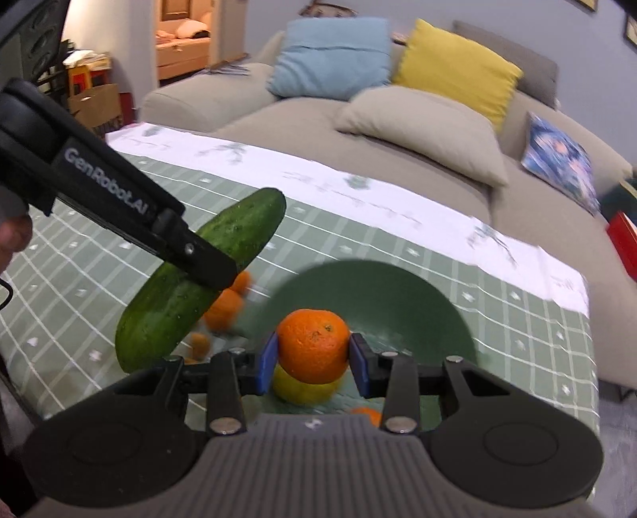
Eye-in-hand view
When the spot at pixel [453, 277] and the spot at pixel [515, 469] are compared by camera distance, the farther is the spot at pixel [453, 277].
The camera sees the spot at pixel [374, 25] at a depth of 0.852 m.
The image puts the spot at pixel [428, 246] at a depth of 0.448 m.
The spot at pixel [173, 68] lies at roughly 2.519 m from the camera.
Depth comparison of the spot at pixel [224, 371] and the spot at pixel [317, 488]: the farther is the spot at pixel [224, 371].
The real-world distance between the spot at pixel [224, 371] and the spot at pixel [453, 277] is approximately 0.395 m.
